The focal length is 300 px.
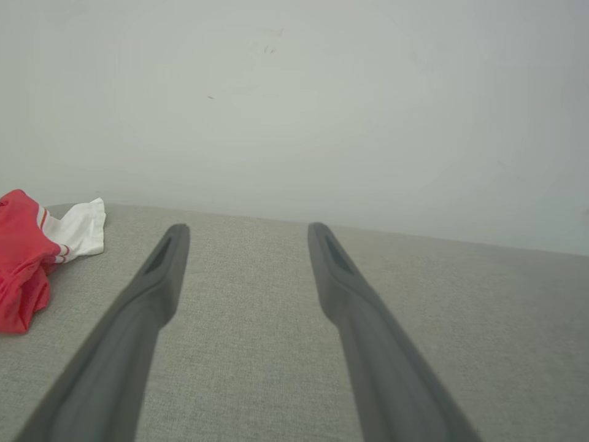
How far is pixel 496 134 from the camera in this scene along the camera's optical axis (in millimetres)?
623

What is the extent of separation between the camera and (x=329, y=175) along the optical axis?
646 mm

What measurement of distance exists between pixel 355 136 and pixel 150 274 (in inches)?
23.09

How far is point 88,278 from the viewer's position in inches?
11.77

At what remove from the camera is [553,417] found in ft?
0.80

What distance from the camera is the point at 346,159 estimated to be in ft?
2.07

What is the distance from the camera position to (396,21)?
0.53 metres

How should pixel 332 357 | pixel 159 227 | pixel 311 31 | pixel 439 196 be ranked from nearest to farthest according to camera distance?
pixel 332 357 < pixel 159 227 < pixel 311 31 < pixel 439 196

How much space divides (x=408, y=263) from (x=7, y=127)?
841mm

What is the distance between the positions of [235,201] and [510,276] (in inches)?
19.55

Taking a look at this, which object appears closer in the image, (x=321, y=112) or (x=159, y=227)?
(x=159, y=227)

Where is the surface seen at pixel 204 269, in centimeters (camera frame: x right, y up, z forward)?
(-10.5, -5.5, 33.6)

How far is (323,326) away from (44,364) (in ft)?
0.77

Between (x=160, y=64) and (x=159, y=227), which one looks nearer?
(x=159, y=227)

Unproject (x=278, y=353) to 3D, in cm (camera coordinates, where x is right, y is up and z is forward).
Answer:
(-1.4, -11.2, 25.5)

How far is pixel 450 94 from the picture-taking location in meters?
0.58

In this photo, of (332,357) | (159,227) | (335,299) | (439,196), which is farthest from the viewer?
(439,196)

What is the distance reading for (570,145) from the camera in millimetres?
638

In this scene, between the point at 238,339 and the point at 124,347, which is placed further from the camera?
the point at 238,339

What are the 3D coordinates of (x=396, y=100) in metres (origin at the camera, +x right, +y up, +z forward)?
(0.190, 0.229, 0.584)

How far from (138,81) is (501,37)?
673mm

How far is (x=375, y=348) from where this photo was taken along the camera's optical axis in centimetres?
6.5

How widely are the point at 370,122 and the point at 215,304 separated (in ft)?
1.55
